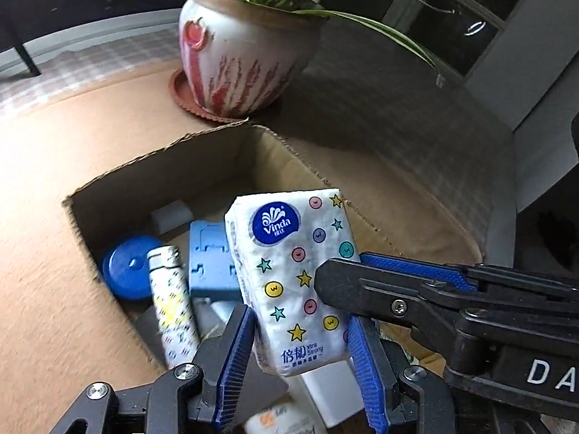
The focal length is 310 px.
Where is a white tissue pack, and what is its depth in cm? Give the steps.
Position in the image: (282, 235)
Opposite edges: (280, 192), (321, 365)
Apparent size = sqrt((321 - 280)**2 + (365 - 192)**2) = 178 px
Physical size ~ 7.1 cm
Depth = focal length * physical size / apparent size = 310 * 7.1 / 178 = 12.4 cm
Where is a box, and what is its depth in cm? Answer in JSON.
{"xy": [210, 167], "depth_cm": 24.6}
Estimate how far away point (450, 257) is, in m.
0.351
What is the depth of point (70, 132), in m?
0.245
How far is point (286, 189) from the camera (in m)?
0.257
